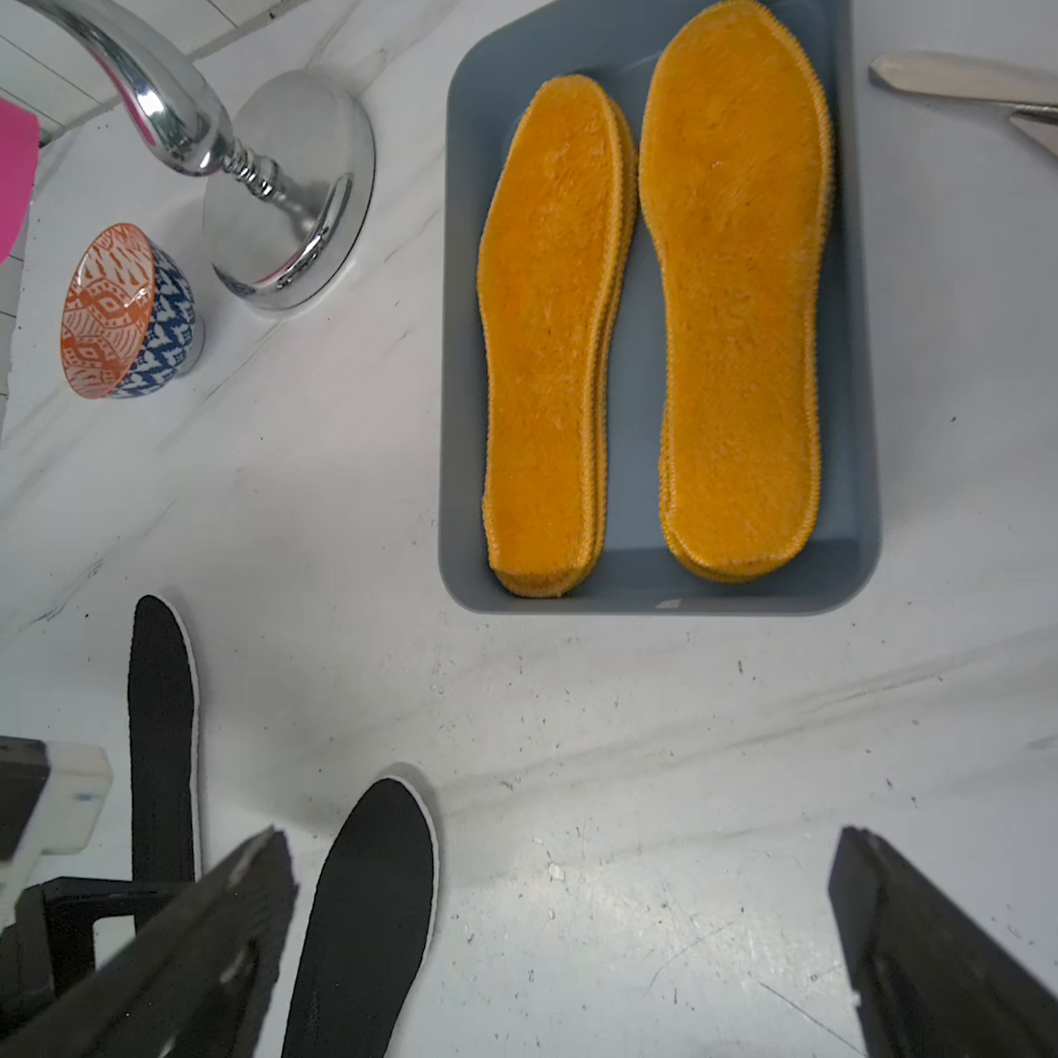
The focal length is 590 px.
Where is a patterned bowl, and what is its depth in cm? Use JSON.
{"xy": [120, 299], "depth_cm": 45.4}
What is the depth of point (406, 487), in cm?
34.8
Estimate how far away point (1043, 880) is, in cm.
20.3
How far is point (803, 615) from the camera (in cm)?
24.4
